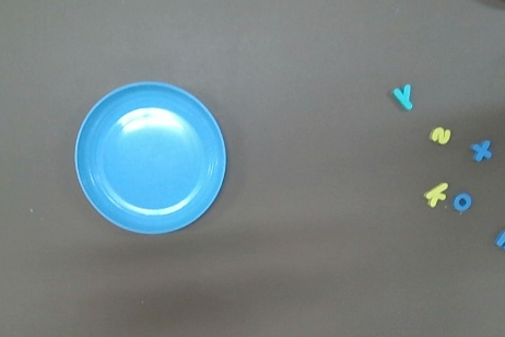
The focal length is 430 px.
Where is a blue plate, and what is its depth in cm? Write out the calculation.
Position in the image: (150, 144)
Opposite edges: (150, 82), (150, 233)
Apparent span = 233 - 82 = 151 px
Actual span ≈ 19.8 cm
Depth = focal length × actual span / apparent span = 430 × 19.8 / 151 = 56.4 cm
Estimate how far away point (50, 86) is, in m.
0.559
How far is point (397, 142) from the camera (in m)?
0.584
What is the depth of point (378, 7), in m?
0.551
